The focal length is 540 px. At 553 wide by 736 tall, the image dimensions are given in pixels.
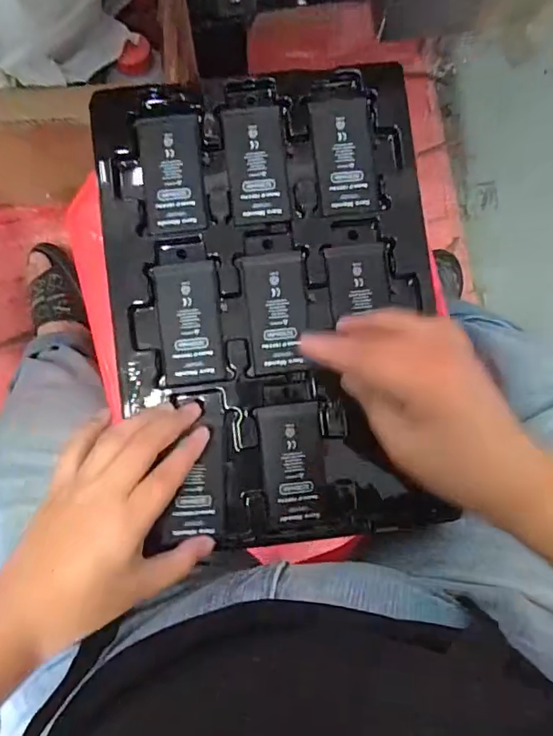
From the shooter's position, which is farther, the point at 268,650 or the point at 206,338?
the point at 206,338

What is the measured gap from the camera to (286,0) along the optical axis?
0.34 metres

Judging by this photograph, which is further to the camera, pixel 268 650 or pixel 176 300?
pixel 176 300

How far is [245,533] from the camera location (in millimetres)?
368

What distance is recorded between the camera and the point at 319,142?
387 millimetres

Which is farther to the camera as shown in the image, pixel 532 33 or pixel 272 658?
pixel 532 33

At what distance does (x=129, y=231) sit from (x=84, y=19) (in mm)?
430

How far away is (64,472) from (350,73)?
1.100ft

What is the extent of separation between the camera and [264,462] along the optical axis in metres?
0.38

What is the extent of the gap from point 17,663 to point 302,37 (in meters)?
0.95

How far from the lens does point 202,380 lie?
0.37 m

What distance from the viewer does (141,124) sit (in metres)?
0.38

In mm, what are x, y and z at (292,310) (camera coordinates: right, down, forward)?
(11, -41, 382)

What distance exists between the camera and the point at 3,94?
63.9 cm

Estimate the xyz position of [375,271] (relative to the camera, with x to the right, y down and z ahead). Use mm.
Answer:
(71, -69, 384)

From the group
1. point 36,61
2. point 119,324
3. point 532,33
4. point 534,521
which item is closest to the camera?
point 534,521

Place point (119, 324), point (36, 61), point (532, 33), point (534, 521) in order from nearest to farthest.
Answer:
point (534, 521)
point (119, 324)
point (36, 61)
point (532, 33)

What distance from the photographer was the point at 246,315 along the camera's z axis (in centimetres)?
38.0

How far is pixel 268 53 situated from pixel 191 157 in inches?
25.01

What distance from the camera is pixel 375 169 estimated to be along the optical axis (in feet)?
1.27

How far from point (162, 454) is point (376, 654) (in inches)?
6.45

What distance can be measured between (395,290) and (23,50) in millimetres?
522

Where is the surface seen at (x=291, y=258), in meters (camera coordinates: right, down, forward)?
(0.011, -0.078, 0.382)
